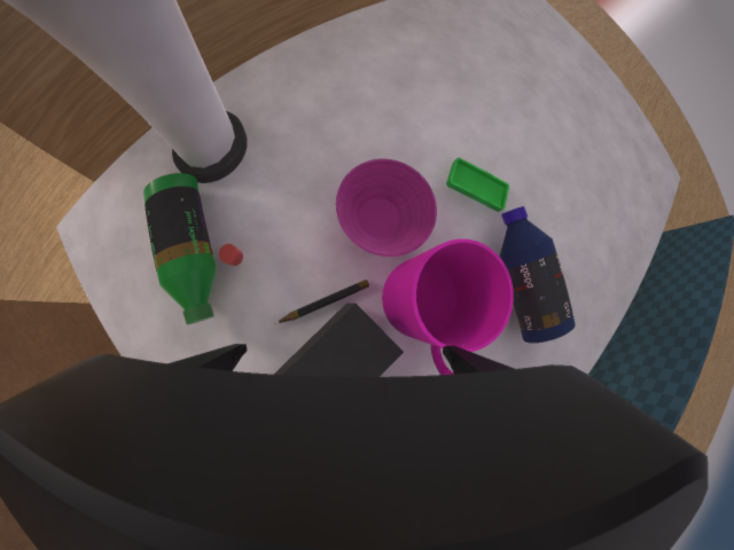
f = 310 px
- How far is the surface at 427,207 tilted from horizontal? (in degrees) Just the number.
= 64
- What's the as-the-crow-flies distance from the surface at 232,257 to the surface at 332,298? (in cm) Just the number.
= 11
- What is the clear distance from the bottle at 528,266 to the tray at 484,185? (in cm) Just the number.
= 1
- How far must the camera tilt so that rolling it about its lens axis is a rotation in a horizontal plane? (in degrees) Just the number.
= 10
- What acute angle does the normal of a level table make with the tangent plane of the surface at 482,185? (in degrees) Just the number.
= 90
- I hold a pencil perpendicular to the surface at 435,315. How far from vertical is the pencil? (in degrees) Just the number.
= 0
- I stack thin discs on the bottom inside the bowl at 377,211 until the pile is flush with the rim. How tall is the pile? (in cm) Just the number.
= 4
